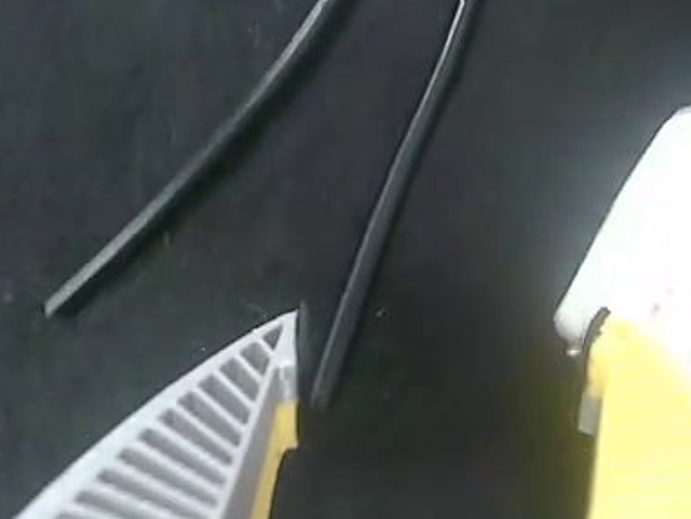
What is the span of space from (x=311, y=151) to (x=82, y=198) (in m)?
0.042

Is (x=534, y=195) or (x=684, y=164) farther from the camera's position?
(x=534, y=195)

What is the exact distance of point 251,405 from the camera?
0.112m

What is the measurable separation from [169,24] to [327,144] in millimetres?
36

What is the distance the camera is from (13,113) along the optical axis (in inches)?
5.96

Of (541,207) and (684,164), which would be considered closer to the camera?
(684,164)

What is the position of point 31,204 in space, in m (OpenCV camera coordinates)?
(-0.056, -0.010, 0.152)

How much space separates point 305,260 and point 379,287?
0.050 ft

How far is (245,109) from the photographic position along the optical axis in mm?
154

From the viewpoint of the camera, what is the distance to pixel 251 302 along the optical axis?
0.155 meters

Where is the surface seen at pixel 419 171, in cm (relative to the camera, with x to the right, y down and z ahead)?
(1.4, -1.7, 15.8)

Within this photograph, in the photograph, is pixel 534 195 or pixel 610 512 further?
pixel 534 195

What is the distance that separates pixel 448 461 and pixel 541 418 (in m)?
0.020

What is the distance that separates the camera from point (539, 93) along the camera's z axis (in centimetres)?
16.0

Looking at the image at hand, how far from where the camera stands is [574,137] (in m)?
0.161

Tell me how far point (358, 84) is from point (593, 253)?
55 millimetres

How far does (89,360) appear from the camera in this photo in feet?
0.502

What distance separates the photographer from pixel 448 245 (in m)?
0.159

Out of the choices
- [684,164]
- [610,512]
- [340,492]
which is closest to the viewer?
[610,512]

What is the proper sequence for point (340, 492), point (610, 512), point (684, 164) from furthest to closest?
1. point (340, 492)
2. point (684, 164)
3. point (610, 512)

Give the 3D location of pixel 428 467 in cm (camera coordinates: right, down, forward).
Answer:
(1.6, 4.0, 16.1)

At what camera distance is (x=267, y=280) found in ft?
0.510

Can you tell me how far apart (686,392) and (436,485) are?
0.231 ft
